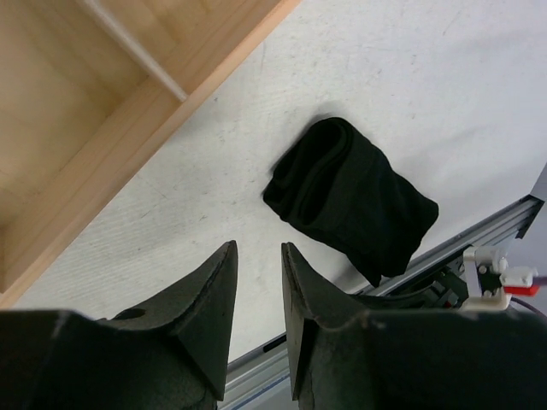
How far is the spot at pixel (x=144, y=124) from me, looking through this camera? Reply in plain English.
The camera sees the spot at pixel (x=144, y=124) at a depth of 140 millimetres.
which is nearer, the spot at pixel (x=214, y=339) or the spot at pixel (x=82, y=83)
Reply in plain English.
Comparing the spot at pixel (x=214, y=339) with the spot at pixel (x=82, y=83), the nearer to the camera is the spot at pixel (x=214, y=339).
How far would I have to move to get from the spot at pixel (x=89, y=144) to the spot at pixel (x=440, y=248) in a straight line? Reply in plain English.
The estimated distance from the spot at pixel (x=440, y=248) to the spot at pixel (x=89, y=144) is 500 millimetres.
Camera-to-spot at pixel (x=440, y=248) range? Reply in plain English.
The spot at pixel (x=440, y=248) is at a depth of 511 millimetres.
Estimate the real-world distance between the spot at pixel (x=144, y=124) and the spot at pixel (x=82, y=83). Reply in plain English.
The straight-line distance between the spot at pixel (x=144, y=124) and the spot at pixel (x=82, y=83) is 44 millimetres.
The spot at pixel (x=75, y=183) is how far from the camera? Reply in plain English.
From the viewpoint of this photo, the spot at pixel (x=75, y=183) is 150 millimetres away.
how far apart the spot at pixel (x=214, y=339) and the spot at pixel (x=373, y=51)
Reply in plain English.
The spot at pixel (x=214, y=339) and the spot at pixel (x=373, y=51) sit about 225 millimetres from each other.
